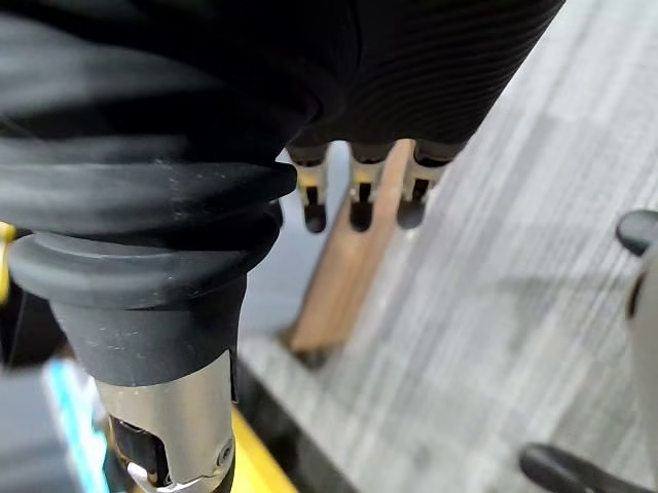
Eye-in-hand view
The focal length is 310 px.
Work out how far the surface at (286, 264) is from the camera's viewpoint. Answer in meters. Just the number.
0.516
How much distance separates the camera from the surface at (564, 168)? Answer in meters. Just the number.
0.501
depth of the surface at (512, 415)
Answer in meters. Just the number.
0.513
what's the real distance the surface at (303, 448) to the surface at (216, 294)
Answer in meters. Just the number.
0.848
Need to know if the surface at (216, 294) is further from the camera than the surface at (303, 448). Return a boolean.
False
What is the distance between the camera and the surface at (306, 366)? Answer in meters. Just the number.
0.790
